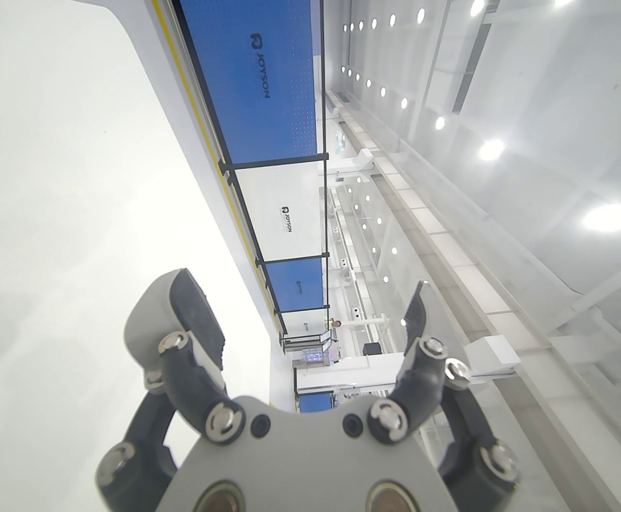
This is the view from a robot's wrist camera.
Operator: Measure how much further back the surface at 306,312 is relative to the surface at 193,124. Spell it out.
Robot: Two hundred nineteen centimetres
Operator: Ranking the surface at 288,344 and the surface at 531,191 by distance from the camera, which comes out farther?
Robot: The surface at 288,344
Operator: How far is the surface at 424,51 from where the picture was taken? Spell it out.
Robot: Three hundred fifty-one centimetres
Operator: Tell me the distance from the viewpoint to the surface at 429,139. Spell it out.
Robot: Three hundred seventy-five centimetres
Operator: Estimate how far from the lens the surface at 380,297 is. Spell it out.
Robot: Five hundred sixty-six centimetres
